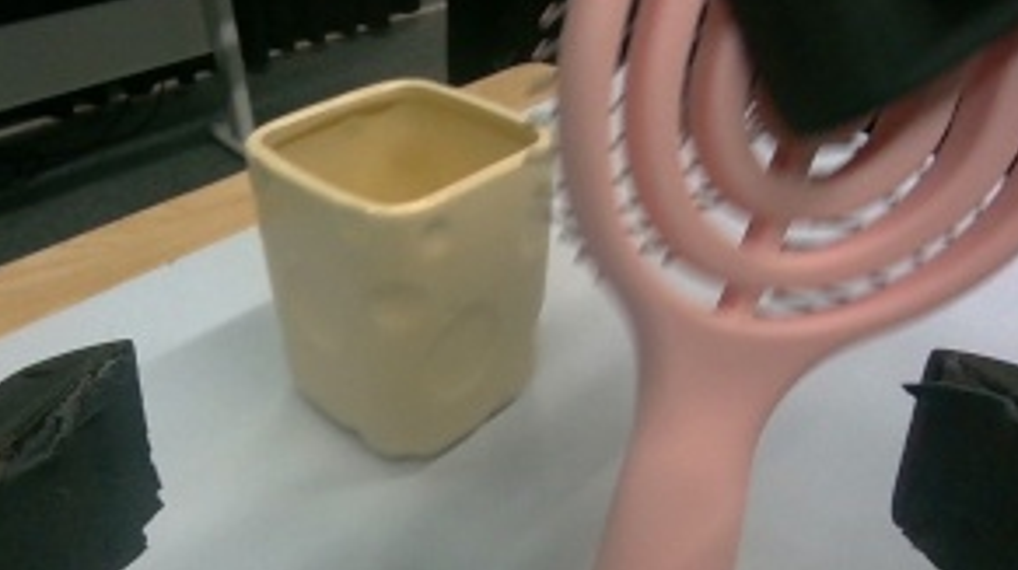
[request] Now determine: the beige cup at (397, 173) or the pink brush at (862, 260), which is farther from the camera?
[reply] Looks like the beige cup.
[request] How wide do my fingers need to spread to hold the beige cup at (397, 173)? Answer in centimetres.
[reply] It measures about 9.7 centimetres.
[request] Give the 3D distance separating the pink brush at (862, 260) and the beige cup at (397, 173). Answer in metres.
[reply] Close to 0.215 metres.
